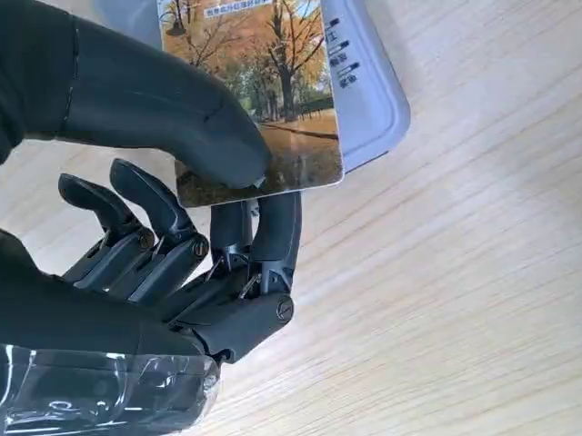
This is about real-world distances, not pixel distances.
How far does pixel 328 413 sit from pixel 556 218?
147mm

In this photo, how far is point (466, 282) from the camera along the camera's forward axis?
0.602 ft

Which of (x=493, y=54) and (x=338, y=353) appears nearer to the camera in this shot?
(x=493, y=54)

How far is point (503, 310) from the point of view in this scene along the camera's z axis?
18.8 cm

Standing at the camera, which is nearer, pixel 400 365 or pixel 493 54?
pixel 493 54

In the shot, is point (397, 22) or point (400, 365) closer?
point (397, 22)

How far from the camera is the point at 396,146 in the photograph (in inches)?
6.44

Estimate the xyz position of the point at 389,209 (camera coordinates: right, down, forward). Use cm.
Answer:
(4.2, -0.4, 17.3)

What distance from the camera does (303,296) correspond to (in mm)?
190

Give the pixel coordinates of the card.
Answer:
(268, 90)

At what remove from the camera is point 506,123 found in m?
0.158

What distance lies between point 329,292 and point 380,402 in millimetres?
73

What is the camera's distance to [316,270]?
18.5 cm

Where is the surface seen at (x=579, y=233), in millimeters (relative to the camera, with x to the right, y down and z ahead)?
(121, 7, 173)

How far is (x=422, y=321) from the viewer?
0.192 m

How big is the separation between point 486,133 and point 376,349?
11.2 centimetres

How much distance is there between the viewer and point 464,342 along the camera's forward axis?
0.640 ft

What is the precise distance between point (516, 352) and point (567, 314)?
29 mm
